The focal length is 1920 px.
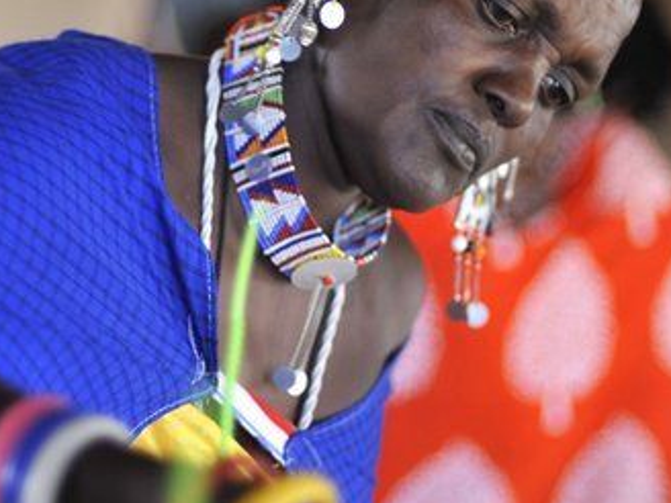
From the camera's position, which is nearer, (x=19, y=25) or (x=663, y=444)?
(x=663, y=444)

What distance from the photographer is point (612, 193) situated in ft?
9.81

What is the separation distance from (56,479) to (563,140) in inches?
75.8

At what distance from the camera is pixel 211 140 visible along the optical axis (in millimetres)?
1280

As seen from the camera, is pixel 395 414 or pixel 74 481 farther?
pixel 395 414

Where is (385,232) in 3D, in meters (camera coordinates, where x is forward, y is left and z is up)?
(1.36, -0.03, 0.01)

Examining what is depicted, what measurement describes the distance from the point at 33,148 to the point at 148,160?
0.12 meters

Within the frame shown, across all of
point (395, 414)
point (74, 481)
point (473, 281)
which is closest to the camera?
point (74, 481)

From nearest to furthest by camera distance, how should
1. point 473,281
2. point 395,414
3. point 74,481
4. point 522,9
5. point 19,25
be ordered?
point 74,481, point 522,9, point 473,281, point 395,414, point 19,25

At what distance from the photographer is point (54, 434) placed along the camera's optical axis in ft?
2.62

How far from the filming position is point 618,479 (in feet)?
9.55

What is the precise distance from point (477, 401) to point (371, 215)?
1.43 meters

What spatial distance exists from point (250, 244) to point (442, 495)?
202 centimetres

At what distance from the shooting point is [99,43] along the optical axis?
125cm

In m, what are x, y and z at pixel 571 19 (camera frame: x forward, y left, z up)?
(1.20, -0.14, 0.14)

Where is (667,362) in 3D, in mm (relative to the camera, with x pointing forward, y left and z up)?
(2981, -503, -168)

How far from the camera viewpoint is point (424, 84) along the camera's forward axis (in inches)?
48.5

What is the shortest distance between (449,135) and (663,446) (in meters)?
1.80

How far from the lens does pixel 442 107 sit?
1.23m

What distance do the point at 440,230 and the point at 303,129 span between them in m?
0.91

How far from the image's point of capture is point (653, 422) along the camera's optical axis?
2948 mm

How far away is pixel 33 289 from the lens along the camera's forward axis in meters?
1.08

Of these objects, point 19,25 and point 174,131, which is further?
point 19,25
